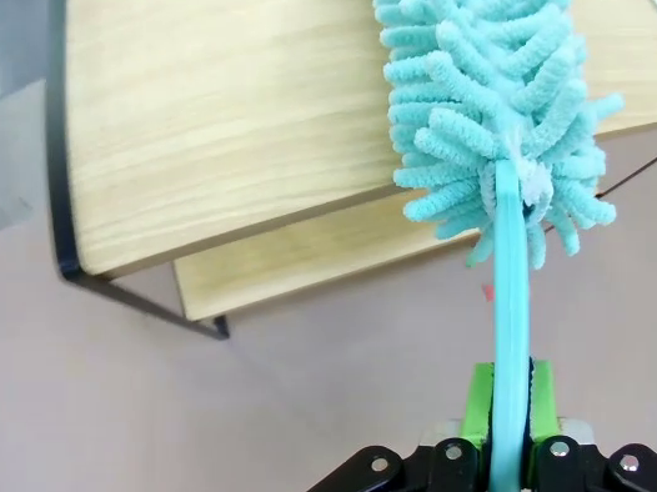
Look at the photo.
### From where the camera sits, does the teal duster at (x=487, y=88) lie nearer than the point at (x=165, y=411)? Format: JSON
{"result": true}

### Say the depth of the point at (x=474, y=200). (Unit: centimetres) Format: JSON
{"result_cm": 16.5}

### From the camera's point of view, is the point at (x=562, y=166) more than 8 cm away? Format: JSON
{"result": true}

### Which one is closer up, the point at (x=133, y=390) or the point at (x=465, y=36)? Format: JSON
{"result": "point at (x=465, y=36)"}

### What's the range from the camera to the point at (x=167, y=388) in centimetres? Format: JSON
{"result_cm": 43.8}

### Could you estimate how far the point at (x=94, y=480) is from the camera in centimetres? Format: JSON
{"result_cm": 37.8}

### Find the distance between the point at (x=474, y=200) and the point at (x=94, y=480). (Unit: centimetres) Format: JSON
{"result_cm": 44.7}

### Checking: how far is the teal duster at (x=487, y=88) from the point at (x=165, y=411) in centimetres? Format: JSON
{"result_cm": 42.8}

